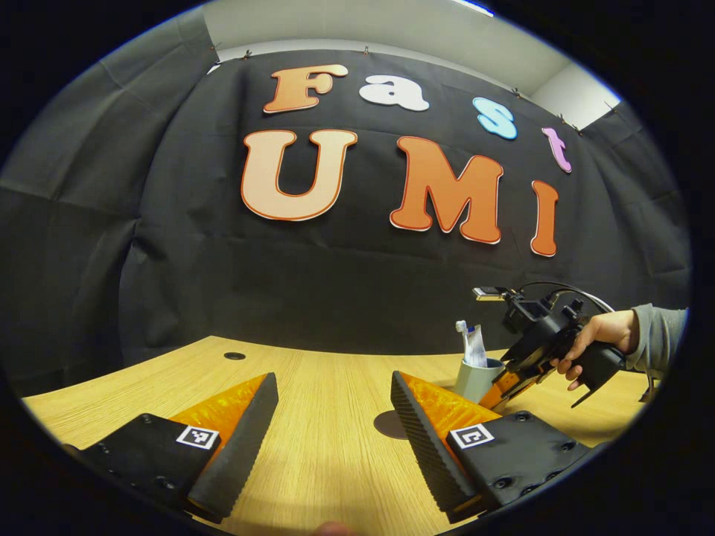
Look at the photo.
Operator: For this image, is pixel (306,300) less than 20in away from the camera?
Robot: No.
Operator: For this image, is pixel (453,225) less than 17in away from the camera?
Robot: No.
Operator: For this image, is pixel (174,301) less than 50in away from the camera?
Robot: Yes.
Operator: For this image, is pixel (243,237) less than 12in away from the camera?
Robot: No.
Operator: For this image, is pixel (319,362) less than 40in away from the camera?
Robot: Yes.
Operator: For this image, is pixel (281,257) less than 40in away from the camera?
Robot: Yes.
